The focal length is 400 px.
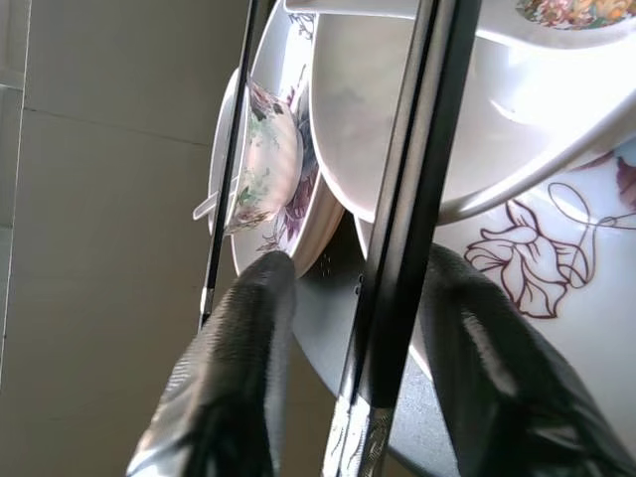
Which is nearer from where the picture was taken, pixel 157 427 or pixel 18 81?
pixel 157 427

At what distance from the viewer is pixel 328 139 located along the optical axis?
0.152 metres

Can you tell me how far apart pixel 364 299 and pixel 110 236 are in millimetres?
492

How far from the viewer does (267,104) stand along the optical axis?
27.7 centimetres

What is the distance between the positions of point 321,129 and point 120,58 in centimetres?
42.1

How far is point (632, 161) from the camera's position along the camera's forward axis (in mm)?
101

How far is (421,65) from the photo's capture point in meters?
0.078

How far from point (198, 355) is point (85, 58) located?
0.508 metres

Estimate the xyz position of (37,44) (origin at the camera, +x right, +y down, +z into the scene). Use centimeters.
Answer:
(-30.4, -20.8, 43.3)

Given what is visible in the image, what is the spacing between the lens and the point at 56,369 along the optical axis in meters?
0.507

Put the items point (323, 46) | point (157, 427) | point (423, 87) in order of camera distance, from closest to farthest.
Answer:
point (157, 427) < point (423, 87) < point (323, 46)

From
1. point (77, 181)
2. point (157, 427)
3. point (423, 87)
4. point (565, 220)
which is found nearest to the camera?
point (157, 427)

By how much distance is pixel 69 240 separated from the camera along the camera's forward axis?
0.483 m

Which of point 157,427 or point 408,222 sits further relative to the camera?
point 408,222

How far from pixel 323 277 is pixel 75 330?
1.336ft

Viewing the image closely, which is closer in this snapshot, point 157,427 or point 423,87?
point 157,427

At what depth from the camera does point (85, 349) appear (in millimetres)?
515

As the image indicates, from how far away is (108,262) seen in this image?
0.503 m

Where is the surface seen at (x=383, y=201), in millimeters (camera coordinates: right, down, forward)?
(14, -7, 83)

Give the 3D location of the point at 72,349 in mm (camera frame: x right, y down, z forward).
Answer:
(-312, 144, 509)

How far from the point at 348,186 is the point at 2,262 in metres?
0.587

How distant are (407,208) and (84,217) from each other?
0.504m

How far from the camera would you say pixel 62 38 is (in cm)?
43.9
